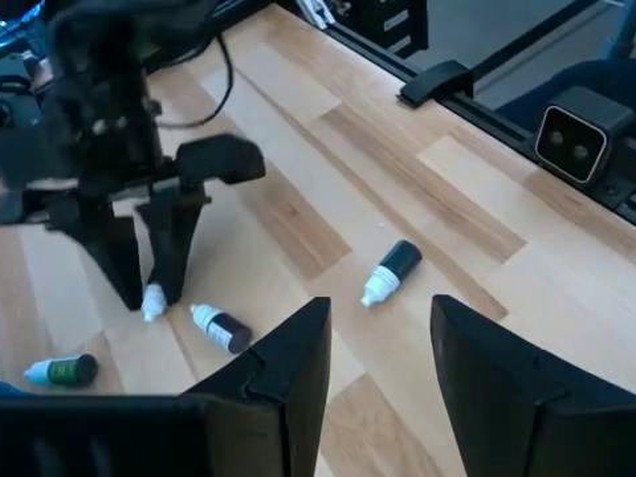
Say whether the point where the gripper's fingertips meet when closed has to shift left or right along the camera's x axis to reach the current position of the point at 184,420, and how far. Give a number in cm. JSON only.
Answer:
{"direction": "left", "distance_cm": 2.8}

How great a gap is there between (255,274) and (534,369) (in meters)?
0.259

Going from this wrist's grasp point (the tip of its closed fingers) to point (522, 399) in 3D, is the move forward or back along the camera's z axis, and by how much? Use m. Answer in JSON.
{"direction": "back", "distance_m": 0.049}

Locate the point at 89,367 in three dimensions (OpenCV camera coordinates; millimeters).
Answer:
(-153, 87, 295)

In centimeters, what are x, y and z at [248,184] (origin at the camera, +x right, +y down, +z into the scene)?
(-5.8, -4.5, 36.5)

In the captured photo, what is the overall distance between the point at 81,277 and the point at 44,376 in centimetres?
8.8

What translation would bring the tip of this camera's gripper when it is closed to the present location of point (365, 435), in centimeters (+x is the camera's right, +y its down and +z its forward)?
(0.9, 8.7, 12.2)

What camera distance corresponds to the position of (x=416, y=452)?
0.218 m

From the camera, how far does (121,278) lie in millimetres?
305

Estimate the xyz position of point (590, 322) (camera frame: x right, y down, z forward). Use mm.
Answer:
(152, 47, 229)

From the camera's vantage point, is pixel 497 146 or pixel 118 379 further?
pixel 497 146

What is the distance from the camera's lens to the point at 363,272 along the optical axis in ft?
0.943

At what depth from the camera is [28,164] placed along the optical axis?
9.34 inches

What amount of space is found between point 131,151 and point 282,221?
0.114 metres

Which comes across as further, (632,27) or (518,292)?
(632,27)

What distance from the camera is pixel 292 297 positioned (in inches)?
11.50

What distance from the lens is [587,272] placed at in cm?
24.5

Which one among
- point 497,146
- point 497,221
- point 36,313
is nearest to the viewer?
point 497,221

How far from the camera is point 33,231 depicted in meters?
0.407

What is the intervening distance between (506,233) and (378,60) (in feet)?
0.758

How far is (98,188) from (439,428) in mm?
255

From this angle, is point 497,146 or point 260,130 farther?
point 260,130

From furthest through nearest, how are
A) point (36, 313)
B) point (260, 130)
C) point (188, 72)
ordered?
point (188, 72) → point (260, 130) → point (36, 313)

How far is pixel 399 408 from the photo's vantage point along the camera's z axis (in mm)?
232

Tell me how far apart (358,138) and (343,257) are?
0.117 meters

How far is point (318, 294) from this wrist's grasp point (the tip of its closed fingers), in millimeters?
180

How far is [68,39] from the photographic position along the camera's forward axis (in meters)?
0.249
